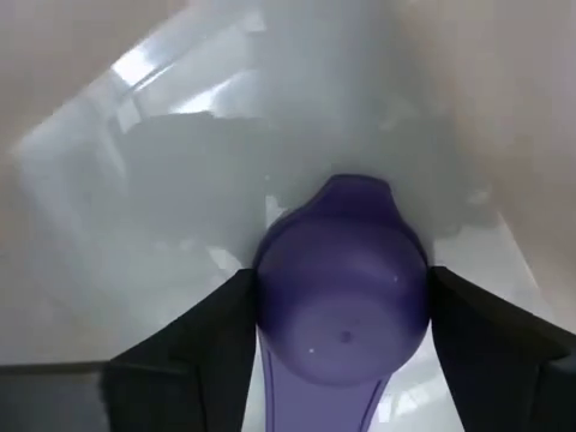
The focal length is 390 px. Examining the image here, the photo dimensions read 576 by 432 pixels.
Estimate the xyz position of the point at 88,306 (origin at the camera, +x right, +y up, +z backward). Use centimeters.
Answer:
(-6.3, -2.9, -12.4)

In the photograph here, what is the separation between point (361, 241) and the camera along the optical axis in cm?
9.2

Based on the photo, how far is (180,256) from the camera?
0.382 ft

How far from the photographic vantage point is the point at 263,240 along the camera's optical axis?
112 millimetres

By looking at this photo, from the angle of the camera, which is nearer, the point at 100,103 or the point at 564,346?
the point at 564,346

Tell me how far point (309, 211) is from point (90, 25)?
0.070 metres

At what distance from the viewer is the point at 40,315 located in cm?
12.6

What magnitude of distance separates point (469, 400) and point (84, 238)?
0.109 meters

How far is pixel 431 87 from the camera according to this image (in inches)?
3.81

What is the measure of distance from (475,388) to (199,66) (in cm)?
9.6

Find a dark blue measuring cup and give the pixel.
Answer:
(339, 288)

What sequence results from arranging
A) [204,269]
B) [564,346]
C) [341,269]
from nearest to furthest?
1. [564,346]
2. [341,269]
3. [204,269]

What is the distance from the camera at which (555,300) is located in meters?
0.117

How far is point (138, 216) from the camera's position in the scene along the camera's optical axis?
0.369ft

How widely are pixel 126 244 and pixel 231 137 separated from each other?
45 millimetres

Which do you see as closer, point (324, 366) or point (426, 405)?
point (324, 366)

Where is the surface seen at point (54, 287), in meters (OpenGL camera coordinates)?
(-0.072, -0.022, -0.123)

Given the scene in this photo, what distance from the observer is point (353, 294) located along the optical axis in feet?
0.293
